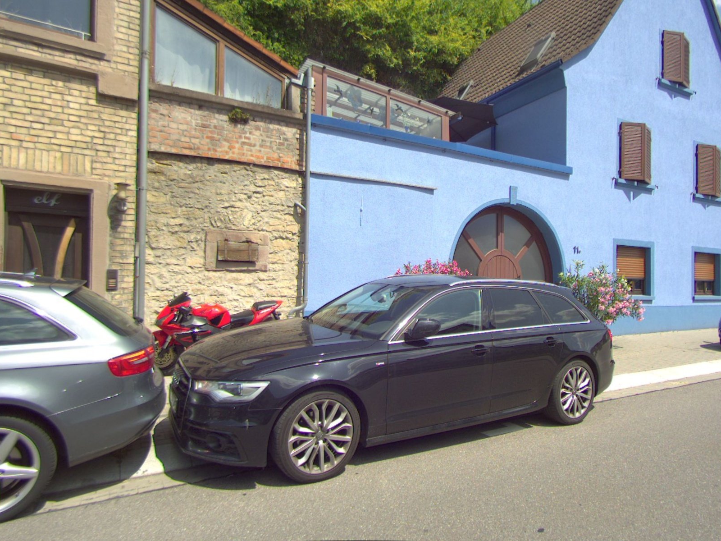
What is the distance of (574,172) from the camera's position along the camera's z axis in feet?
35.7

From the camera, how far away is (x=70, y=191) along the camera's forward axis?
18.6 ft

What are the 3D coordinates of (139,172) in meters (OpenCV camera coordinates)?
(-3.12, -1.33, 6.30)

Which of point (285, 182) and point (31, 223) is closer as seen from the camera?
point (31, 223)

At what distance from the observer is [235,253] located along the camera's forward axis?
6.99 m

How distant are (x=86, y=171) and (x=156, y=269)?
156 centimetres

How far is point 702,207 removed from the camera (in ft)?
44.5

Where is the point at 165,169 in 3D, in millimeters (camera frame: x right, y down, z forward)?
(-2884, -1431, 6572)

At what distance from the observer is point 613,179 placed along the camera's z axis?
11.4 metres

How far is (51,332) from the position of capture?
2.87m

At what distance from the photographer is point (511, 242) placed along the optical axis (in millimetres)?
12021

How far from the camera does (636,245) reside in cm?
1224

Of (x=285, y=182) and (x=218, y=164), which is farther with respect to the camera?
(x=285, y=182)

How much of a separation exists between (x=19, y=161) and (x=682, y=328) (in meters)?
15.2

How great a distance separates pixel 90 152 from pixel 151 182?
932mm

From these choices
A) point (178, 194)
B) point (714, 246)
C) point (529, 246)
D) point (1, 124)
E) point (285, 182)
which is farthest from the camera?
point (714, 246)

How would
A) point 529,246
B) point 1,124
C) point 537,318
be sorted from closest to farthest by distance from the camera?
point 537,318 < point 1,124 < point 529,246

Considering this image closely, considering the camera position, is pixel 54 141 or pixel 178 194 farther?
pixel 178 194

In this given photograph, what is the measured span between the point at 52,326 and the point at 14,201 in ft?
11.7

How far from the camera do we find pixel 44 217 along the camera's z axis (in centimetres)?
562

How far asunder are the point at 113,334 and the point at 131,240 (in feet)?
12.1

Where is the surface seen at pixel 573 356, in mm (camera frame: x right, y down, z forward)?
(2296, 890, 4773)

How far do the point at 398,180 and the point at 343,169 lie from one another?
3.71ft
